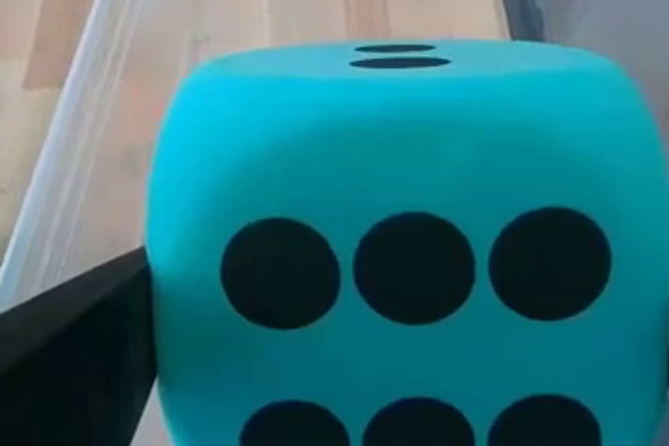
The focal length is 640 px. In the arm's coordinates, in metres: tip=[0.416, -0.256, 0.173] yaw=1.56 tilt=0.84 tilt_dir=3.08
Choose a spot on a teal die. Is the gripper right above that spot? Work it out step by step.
Teal die: at (415, 284)
Going straight down, the gripper lands at: (408, 264)
Error right in the picture ≈ -0.002 m
Error up in the picture ≈ -0.009 m
Picture right, in the arm's axes = (cos(yaw), sin(yaw)) = (cos(1.56), sin(1.56)) = (0.011, 1.000)
Picture up, in the arm's axes = (-sin(yaw), cos(yaw)) = (-1.000, 0.011)
Move = error right × picture right + error up × picture up = -0.002 × (0.011, 1.000) + (-0.009) × (-1.000, 0.011) = (0.009, -0.002) m
Target = tip + move = (0.416, -0.256) + (0.009, -0.002) = (0.425, -0.258) m
Distance to move = √(0.009² + (-0.002)²) = 0.009 m
Lined up (within 0.02 m)? 0.009 < 0.02, so yes
